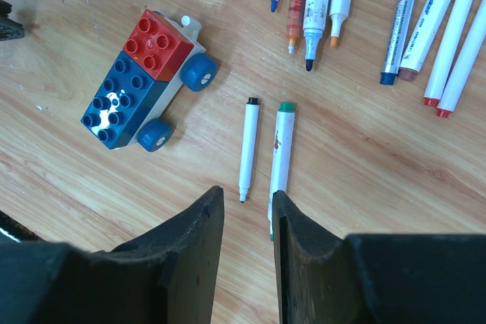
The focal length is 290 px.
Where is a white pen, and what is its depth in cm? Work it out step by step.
Position in the image: (252, 107)
Edge pixels: (243, 202), (253, 98)
Span in the image = √((253 - 243)² + (202 - 98)²) = 104 px
Real span ≈ 8.4 cm
Distance from the camera = focal length × real span / span in the image = 290 × 8.4 / 104 = 23.4 cm
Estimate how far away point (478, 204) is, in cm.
20.0
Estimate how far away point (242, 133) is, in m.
0.231
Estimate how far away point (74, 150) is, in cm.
27.7
